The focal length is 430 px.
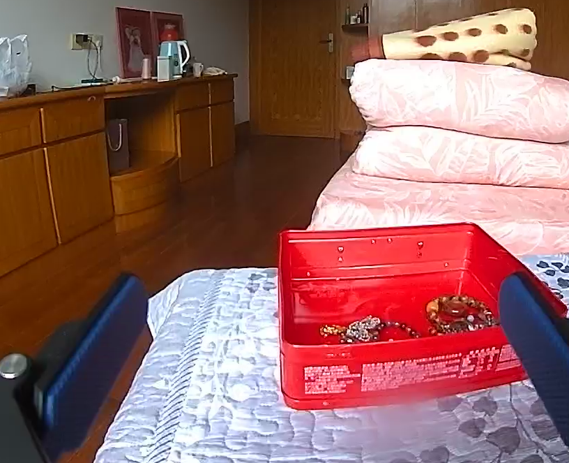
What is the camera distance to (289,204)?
243.3cm

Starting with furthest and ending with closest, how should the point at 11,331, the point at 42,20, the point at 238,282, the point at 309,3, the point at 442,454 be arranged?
the point at 309,3 → the point at 42,20 → the point at 11,331 → the point at 238,282 → the point at 442,454

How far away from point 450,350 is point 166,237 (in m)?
1.778

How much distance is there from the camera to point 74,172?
1.648 m

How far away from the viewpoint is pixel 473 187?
1.037 meters

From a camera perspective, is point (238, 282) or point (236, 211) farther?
point (236, 211)

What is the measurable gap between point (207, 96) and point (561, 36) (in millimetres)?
2877

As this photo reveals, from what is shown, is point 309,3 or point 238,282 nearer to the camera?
point 238,282

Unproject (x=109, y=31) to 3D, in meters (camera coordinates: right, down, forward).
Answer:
(-1.101, -1.167, 2.261)

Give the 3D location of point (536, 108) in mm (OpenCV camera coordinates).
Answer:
(638, -292, 919)

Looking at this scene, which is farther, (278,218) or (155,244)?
(278,218)

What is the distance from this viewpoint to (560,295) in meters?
0.449

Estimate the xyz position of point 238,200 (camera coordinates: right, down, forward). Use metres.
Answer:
(-0.264, -0.178, 2.475)

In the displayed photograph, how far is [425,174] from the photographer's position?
1071mm

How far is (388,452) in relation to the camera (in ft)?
0.938

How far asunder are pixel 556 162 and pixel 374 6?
2742mm

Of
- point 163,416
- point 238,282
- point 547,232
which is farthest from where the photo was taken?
point 547,232

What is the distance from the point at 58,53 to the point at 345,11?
2.626 meters

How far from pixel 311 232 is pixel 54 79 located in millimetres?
2052

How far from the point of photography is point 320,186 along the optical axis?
9.045ft

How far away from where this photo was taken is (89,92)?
64.21 inches

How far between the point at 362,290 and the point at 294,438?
24.2cm

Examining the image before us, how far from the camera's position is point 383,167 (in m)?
1.104
